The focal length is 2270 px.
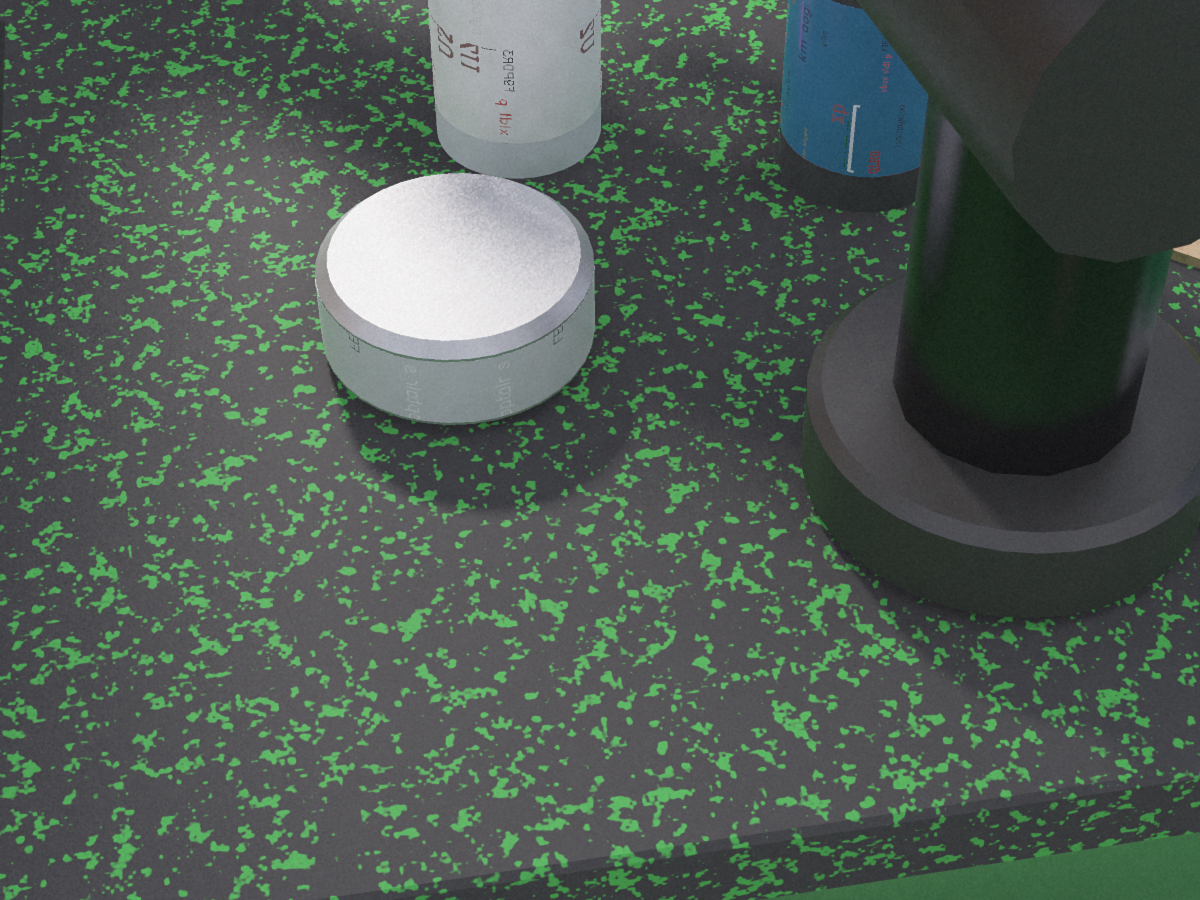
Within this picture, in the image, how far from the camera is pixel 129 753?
603mm

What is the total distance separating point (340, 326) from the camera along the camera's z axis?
26.55 inches

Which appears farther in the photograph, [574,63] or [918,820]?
[574,63]

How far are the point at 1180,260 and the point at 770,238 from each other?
133mm

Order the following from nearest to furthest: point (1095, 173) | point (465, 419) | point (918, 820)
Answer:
point (1095, 173) → point (918, 820) → point (465, 419)

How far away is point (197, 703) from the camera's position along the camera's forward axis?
0.615 m

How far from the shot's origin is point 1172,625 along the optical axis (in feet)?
2.075

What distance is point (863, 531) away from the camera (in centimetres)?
63.4

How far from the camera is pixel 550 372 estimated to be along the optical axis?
0.683m

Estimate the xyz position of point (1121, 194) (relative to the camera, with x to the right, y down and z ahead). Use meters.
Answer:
(0.122, -0.060, 0.532)

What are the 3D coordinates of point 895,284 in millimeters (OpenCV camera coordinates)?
(88, -49, 679)

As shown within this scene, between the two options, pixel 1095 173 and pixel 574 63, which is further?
pixel 574 63

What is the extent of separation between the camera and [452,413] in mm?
679

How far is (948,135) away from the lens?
1.854 ft

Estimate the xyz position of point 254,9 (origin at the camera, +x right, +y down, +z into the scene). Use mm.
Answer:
(-127, -162, 838)

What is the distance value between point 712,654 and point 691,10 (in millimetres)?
303

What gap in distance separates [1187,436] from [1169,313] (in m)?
0.097

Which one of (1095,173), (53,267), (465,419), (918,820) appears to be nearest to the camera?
(1095,173)

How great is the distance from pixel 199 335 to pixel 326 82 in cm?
13.4

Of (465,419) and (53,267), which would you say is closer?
(465,419)

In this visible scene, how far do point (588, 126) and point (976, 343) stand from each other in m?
0.218

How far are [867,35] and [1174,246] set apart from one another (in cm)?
18.2

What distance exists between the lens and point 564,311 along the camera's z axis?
0.675 meters
